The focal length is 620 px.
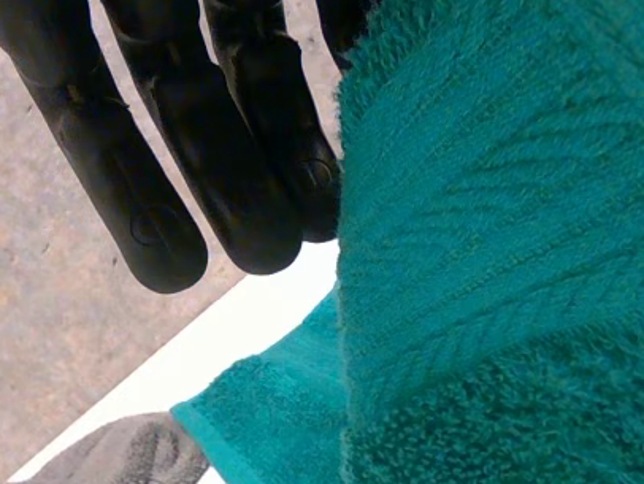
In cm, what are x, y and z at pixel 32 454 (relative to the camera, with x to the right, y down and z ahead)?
(-29.3, 21.6, 62.2)

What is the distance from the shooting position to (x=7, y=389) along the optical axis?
0.611 m

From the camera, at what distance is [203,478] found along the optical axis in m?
0.333

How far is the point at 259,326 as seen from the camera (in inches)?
19.55

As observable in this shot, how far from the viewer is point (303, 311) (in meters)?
0.452

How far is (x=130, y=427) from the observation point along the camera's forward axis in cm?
37.2

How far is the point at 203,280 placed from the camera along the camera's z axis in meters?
0.665

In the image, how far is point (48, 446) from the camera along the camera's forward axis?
619 millimetres

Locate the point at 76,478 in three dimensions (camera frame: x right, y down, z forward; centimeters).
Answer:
(-13.2, 12.8, 33.1)

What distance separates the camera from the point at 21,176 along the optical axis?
0.603m

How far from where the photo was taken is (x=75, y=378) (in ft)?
2.069

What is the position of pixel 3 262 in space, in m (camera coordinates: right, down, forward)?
(-0.306, 0.020, 0.603)
